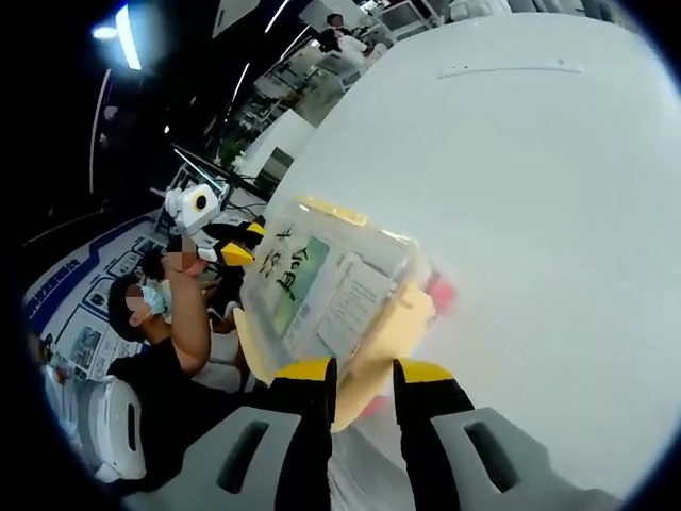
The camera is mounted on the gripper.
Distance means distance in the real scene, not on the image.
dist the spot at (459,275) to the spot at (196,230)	36.3 cm
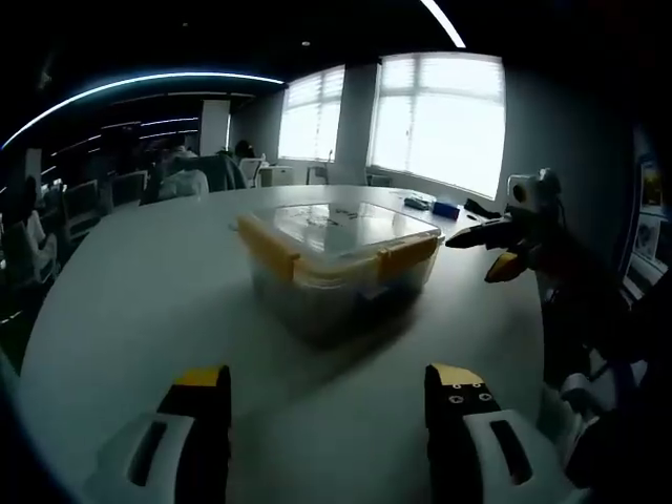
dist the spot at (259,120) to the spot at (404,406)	589.3 cm
